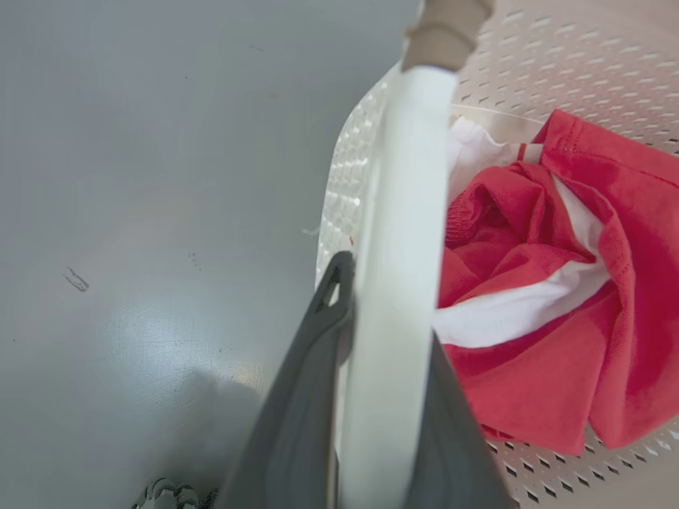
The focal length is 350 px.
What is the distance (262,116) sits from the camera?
200 mm

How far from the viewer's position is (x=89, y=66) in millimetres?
171

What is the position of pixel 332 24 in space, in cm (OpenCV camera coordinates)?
(-0.4, -13.4, 19.6)

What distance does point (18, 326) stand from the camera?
0.196m

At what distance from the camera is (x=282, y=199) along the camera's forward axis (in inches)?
8.48

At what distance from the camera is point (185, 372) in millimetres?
231

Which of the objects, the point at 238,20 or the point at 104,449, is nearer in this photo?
the point at 238,20

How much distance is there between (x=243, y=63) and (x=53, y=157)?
0.111m

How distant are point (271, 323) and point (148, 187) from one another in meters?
0.112

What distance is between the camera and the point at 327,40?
19.8cm

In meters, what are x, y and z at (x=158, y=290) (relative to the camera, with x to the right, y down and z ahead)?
(-0.109, 0.021, 0.212)

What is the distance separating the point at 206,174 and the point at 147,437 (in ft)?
0.588

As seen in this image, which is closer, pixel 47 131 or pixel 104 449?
pixel 47 131

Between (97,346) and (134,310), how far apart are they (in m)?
0.031

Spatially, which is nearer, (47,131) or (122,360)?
(47,131)

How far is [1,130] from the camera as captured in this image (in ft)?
0.551

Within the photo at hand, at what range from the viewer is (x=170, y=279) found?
21.2 centimetres

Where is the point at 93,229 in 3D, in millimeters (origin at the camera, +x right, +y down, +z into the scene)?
(-136, -14, 193)

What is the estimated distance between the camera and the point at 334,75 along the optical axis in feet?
0.666

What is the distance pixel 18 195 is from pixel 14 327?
76 mm

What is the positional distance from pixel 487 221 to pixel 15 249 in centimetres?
25.6
